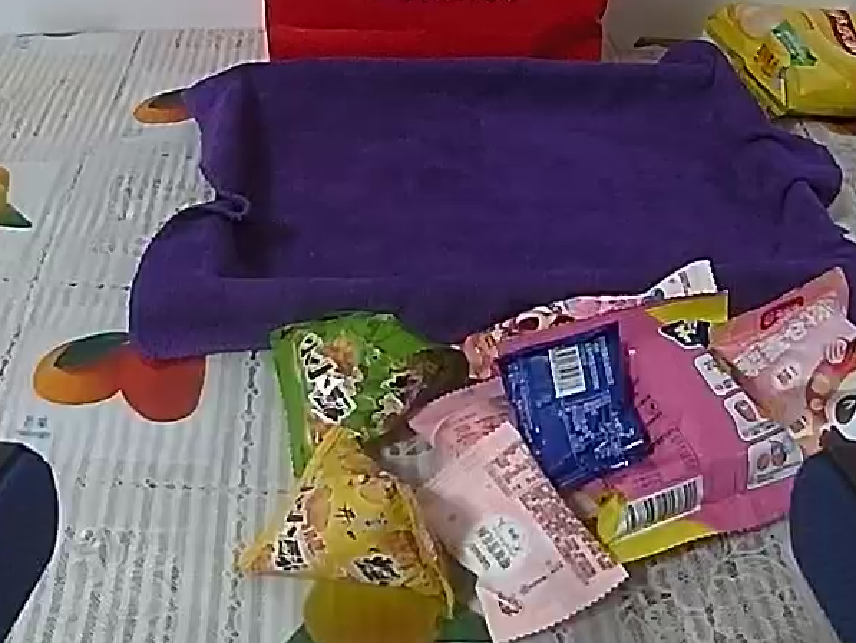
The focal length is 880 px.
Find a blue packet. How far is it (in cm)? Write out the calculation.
Position in the image: (569, 392)
Edges: (517, 425), (630, 392)
Size in pixels = √((630 - 517)² + (425 - 392)²) = 118 px
True size ≈ 4.7 cm
Depth = focal length × true size / size in pixels = 880 × 4.7 / 118 = 35.1 cm
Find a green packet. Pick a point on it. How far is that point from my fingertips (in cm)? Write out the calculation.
Where the fingertips would meet: pixel (423, 430), depth ≈ 13.1 cm
Green packet: pixel (354, 372), depth ≈ 35.5 cm
Forward = object depth - fingertip depth = 35.5 - 13.1 = 22.4 cm
Right of the fingertips ≈ -2.8 cm
Down from the fingertips ≈ 3.5 cm
Distance = √(forward² + right² + down²) = √(22.4² + (-2.8)² + 3.5²) = 22.8 cm
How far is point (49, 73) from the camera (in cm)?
60.4
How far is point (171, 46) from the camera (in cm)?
64.3
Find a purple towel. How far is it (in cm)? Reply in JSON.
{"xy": [450, 197], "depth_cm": 50.0}
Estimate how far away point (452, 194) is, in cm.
50.3
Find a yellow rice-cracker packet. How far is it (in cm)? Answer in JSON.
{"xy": [800, 62], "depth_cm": 57.6}
